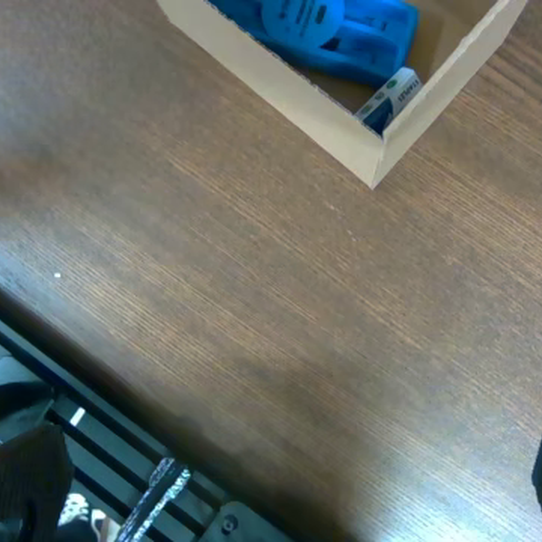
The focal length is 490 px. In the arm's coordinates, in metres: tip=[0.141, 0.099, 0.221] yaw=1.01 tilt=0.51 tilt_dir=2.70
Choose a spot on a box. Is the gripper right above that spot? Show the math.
Box: pixel (450, 30)
Spot straight below the gripper: (328, 347)
Error right in the picture ≈ 0.084 m
Error up in the picture ≈ 0.217 m
Picture right, in the arm's axes = (cos(yaw), sin(yaw)) = (cos(1.01), sin(1.01)) = (0.532, 0.847)
Picture up, in the arm's axes = (-sin(yaw), cos(yaw)) = (-0.847, 0.532)
Move = error right × picture right + error up × picture up = 0.084 × (0.532, 0.847) + 0.217 × (-0.847, 0.532) = (-0.139, 0.187) m
Target = tip + move = (0.141, 0.099) + (-0.139, 0.187) = (0.002, 0.286) m
Distance to move = √((-0.139)² + 0.187²) = 0.233 m
Lined up (within 0.02 m)? 0.233 ≥ 0.02, so no
